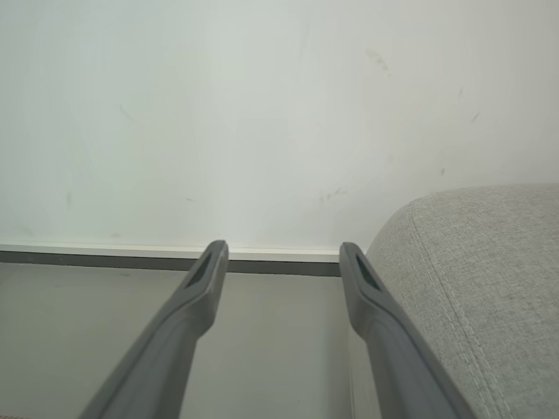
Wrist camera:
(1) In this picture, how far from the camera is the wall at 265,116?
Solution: 487 mm
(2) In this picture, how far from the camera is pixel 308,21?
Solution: 415 mm
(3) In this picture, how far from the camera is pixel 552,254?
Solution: 166 mm
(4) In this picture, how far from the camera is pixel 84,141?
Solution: 556 mm
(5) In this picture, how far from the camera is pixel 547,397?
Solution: 109 mm
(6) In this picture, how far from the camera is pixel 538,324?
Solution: 135 mm
